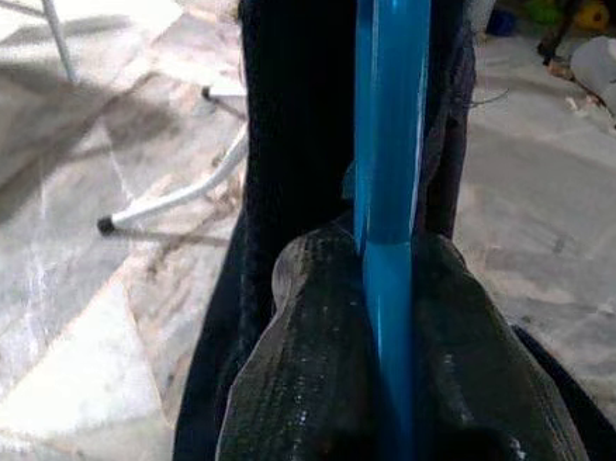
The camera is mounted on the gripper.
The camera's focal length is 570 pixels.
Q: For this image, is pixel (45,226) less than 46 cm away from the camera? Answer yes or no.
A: No.
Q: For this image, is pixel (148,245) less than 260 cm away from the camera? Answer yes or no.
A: Yes.
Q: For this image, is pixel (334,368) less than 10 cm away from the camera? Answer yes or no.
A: Yes.
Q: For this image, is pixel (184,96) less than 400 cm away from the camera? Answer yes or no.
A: Yes.
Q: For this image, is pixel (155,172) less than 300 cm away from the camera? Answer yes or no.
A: Yes.
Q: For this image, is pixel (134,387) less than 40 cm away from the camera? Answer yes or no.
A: No.
